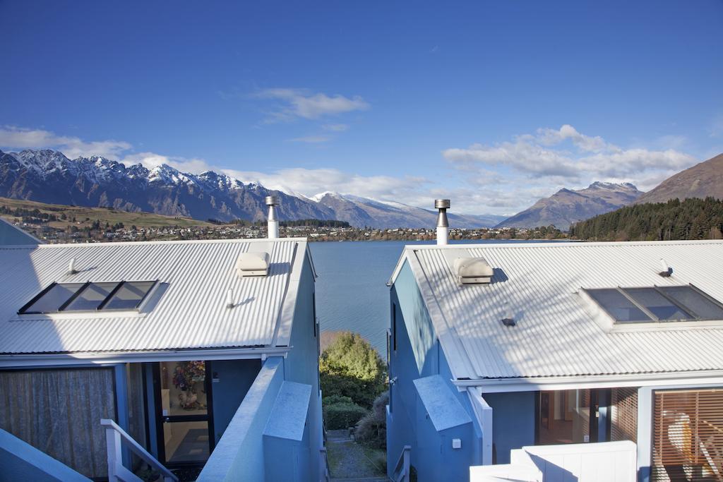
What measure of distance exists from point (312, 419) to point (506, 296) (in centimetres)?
422

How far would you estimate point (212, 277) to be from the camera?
7000 mm

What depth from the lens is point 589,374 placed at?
15.3ft

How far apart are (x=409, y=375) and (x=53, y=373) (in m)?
5.89

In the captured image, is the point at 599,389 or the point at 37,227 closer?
the point at 599,389

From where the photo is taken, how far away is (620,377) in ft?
15.4

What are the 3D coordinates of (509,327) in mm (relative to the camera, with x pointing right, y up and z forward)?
(2032, -1183, 5461)

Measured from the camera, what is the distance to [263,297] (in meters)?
6.43

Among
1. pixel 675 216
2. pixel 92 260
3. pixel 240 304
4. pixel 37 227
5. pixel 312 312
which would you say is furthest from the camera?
pixel 675 216

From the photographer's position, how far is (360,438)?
42.4 feet

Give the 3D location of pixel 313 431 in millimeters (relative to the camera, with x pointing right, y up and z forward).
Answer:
(-951, -3806, 7938)

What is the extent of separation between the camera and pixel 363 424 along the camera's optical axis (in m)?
13.0

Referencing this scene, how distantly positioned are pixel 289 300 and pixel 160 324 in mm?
1891

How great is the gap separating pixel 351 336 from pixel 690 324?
14969 mm

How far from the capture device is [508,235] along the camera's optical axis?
167ft

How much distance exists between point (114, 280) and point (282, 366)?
378 centimetres

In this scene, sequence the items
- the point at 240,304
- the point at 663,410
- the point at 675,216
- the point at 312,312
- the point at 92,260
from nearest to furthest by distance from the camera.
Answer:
the point at 663,410 < the point at 240,304 < the point at 92,260 < the point at 312,312 < the point at 675,216

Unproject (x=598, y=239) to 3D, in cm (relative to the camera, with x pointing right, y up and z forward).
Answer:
(2988, 18, 5016)

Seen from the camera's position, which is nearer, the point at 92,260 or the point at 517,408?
the point at 517,408

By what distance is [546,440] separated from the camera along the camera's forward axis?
575 centimetres

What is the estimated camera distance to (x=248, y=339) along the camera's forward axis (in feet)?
18.0

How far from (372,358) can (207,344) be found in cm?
1390
